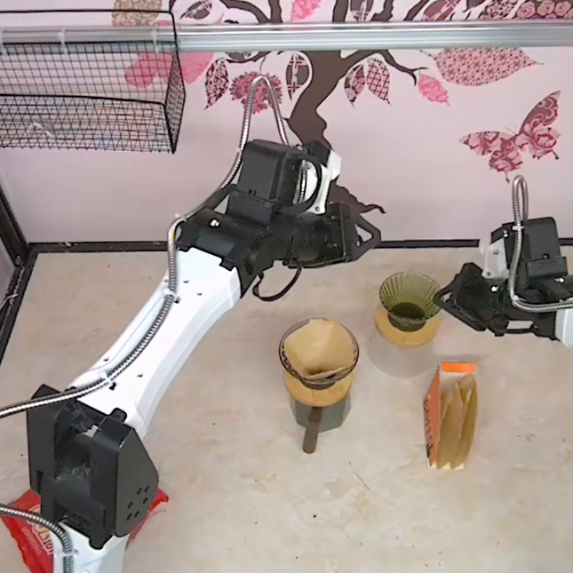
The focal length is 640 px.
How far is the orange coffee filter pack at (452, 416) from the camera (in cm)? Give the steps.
Physical size ≈ 16.1 cm
Edges: (452, 361), (452, 471)
Size in pixels = 471 - 361 = 110 px
Depth = focal length × physical size / size in pixels = 640 × 16.1 / 110 = 93.7 cm
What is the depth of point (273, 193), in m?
0.659
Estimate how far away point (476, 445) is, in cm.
93.9
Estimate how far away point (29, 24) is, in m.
0.932
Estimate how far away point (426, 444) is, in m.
0.969
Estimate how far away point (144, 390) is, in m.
0.529
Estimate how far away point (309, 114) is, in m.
1.079
